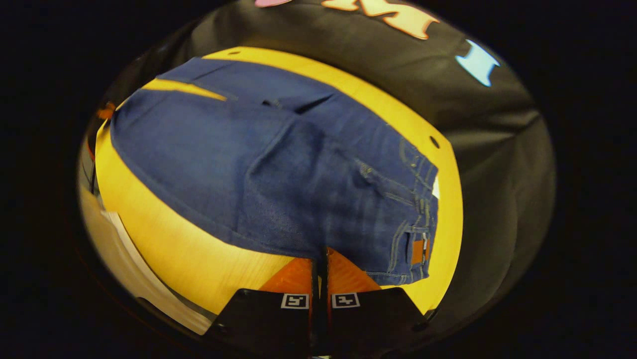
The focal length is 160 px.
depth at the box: Not found
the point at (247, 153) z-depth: 0.181 m
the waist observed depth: 0.251 m
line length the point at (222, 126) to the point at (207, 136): 0.027 m
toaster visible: No
